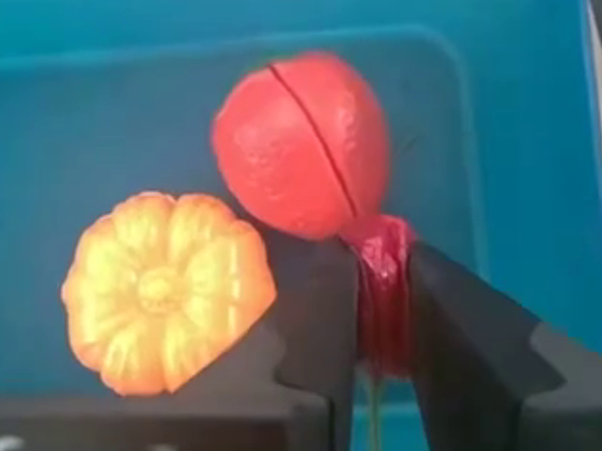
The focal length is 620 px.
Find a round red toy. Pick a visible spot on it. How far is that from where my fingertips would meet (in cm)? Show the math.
Where the fingertips would meet: at (368, 280), depth ~ 10.9 cm
Round red toy: at (303, 143), depth ~ 14.7 cm
Ahead = object depth - fingertip depth = 14.7 - 10.9 = 3.8 cm
Right of the fingertips ~ -1.2 cm
Down from the fingertips ~ -2.6 cm
Distance = sqrt(ahead**2 + right**2 + down**2) = sqrt(3.8**2 + (-1.2)**2 + (-2.6)**2) = 4.8 cm
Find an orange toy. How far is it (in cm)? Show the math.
Location: (166, 292)
Opposite edges: (75, 356), (241, 220)
Span in the image = sqrt((241 - 75)**2 + (356 - 220)**2) = 215 px
Real span ~ 5.1 cm
Depth = focal length * real span / span in the image = 620 * 5.1 / 215 = 14.7 cm
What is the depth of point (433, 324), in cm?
8.3
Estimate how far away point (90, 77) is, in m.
0.187
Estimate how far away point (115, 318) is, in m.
0.144
